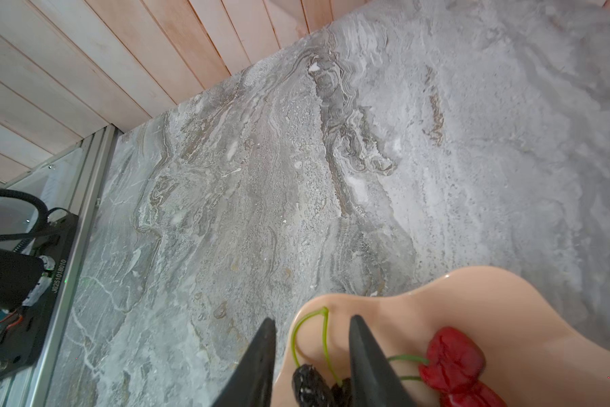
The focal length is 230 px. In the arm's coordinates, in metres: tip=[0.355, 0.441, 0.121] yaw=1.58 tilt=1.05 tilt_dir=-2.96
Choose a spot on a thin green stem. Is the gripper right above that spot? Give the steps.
Thin green stem: at (412, 358)
Spot straight below the gripper: (330, 335)
Error right in the picture ≈ 0.045 m
Error up in the picture ≈ -0.010 m
Picture right, in the arm's axes = (cos(yaw), sin(yaw)) = (cos(1.58), sin(1.58)) = (-0.009, 1.000)
Picture up, in the arm's axes = (-sin(yaw), cos(yaw)) = (-1.000, -0.009)
Move = error right * picture right + error up * picture up = 0.045 * (-0.009, 1.000) + (-0.010) * (-1.000, -0.009) = (0.010, 0.045) m
Target = tip + move = (0.355, 0.441) + (0.010, 0.045) = (0.365, 0.486) m
Distance to move = sqrt(0.010^2 + 0.045^2) = 0.046 m
Lined up (within 0.02 m)? 0.046 >= 0.02, so no
